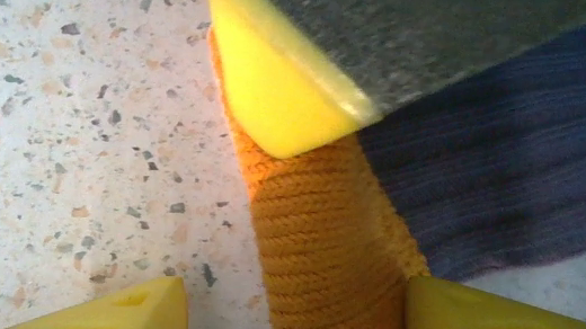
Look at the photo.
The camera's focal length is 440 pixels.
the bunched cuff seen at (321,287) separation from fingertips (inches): 0.5
